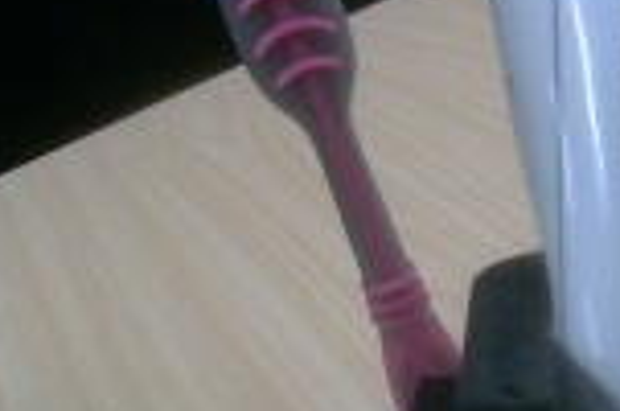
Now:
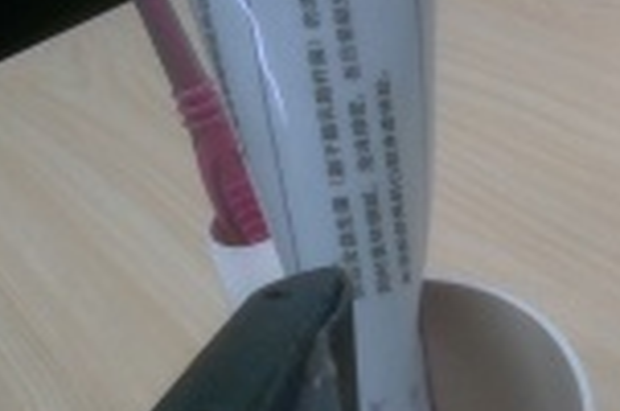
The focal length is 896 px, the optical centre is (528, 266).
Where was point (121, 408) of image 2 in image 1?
out of view
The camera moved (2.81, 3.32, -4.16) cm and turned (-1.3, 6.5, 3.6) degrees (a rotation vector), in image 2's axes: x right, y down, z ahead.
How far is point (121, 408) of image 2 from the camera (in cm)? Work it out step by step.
In image 1: out of view, so can't triangulate
Estimated depth ~ 28.9 cm
